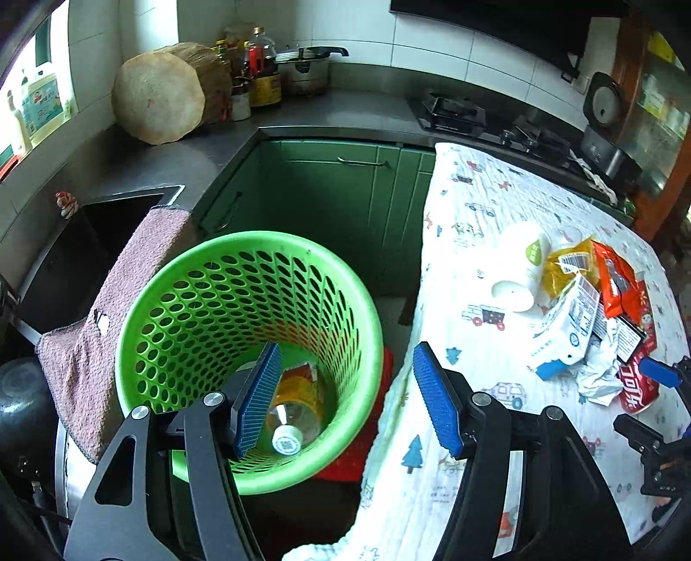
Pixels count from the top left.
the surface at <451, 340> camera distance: 24.0 cm
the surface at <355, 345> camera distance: 26.0 cm
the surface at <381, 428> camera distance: 24.7 cm
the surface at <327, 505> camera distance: 59.5 cm
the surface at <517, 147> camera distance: 67.6 cm
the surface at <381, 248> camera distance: 94.0 cm
